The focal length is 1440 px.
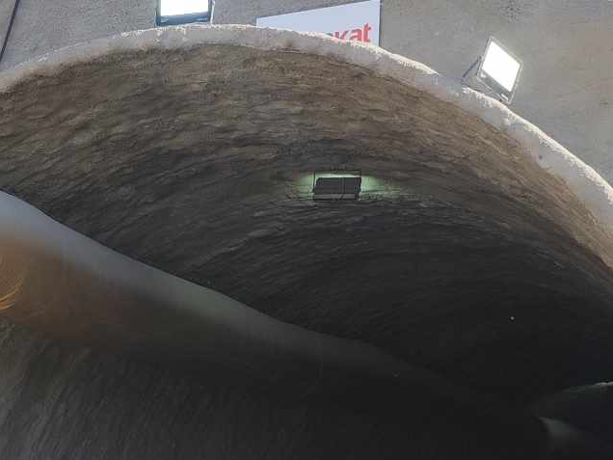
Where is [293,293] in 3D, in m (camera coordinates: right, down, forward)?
(-0.16, 0.77, 17.41)

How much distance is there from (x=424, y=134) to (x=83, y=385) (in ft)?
16.3

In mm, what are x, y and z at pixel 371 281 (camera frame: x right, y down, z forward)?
(803, 632, 17928)

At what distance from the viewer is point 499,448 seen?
2711 centimetres

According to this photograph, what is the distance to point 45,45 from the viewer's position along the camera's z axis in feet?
49.8

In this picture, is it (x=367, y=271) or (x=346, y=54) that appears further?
(x=367, y=271)

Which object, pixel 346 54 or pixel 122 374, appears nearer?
pixel 346 54

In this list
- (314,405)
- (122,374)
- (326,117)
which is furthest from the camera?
(314,405)

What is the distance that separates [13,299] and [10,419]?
283 cm

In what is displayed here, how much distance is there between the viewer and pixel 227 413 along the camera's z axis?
18096 millimetres

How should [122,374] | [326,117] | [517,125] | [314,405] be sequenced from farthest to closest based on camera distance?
[314,405], [122,374], [326,117], [517,125]

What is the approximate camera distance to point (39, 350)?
1396cm

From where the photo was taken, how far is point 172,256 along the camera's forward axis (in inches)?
593

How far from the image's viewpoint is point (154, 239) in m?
14.5

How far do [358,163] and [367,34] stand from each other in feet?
4.01

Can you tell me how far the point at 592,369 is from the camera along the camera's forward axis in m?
25.5

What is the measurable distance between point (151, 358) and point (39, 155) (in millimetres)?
3101

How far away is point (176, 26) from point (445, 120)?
223 cm

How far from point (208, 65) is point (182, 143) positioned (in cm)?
163

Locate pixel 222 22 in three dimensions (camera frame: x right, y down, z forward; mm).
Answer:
(-851, -2085, 14454)

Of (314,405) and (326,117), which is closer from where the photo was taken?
(326,117)

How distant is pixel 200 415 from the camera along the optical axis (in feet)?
57.6

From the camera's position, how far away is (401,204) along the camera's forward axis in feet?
48.9
